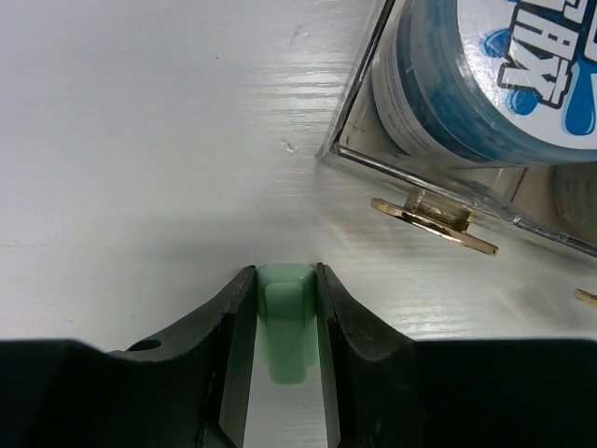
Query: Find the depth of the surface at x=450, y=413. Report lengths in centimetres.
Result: 3.0 cm
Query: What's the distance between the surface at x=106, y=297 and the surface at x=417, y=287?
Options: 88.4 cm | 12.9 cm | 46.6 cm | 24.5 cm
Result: 12.9 cm
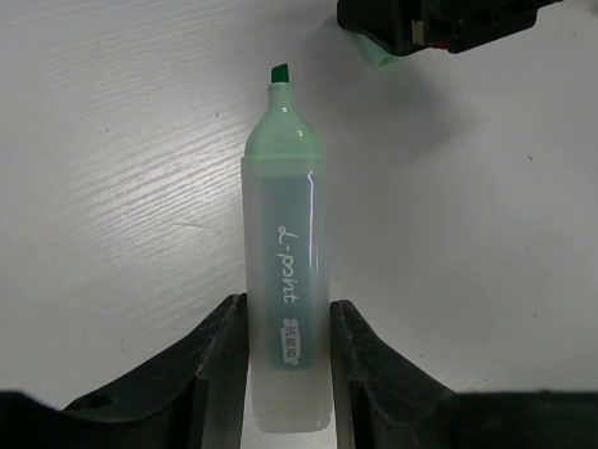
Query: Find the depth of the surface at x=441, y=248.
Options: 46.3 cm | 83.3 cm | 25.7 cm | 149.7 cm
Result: 25.7 cm
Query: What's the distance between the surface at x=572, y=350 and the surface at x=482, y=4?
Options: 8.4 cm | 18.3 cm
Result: 18.3 cm
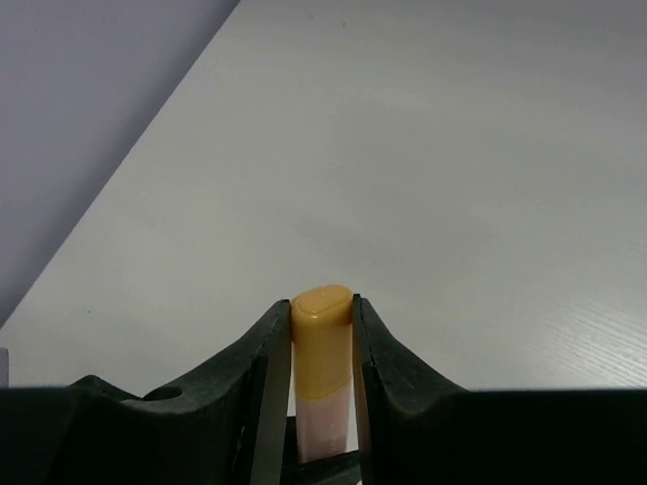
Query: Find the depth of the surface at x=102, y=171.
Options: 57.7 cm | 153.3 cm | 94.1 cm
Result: 57.7 cm
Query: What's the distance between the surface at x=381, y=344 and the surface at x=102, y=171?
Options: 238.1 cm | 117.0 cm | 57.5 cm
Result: 57.5 cm
